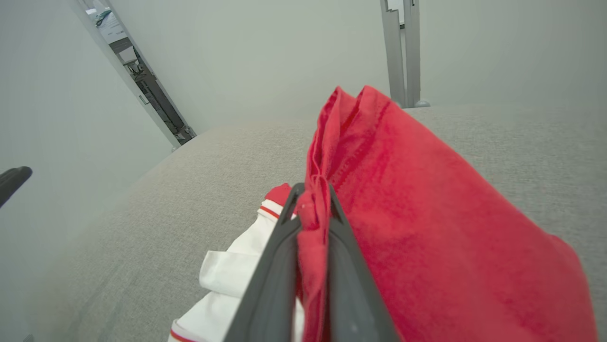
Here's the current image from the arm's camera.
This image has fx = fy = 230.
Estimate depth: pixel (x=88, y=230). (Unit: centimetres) 39.9 cm
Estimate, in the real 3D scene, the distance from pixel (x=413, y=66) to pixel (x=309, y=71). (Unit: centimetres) 29.4 cm
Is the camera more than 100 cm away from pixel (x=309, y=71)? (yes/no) no
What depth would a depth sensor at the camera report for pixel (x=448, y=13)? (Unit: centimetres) 49.4 cm
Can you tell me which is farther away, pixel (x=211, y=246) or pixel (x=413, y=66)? pixel (x=413, y=66)
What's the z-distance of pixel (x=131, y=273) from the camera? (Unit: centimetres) 27.6 cm
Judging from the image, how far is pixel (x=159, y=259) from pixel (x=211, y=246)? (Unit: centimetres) 7.3 cm
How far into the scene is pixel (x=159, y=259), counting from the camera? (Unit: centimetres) 27.6 cm
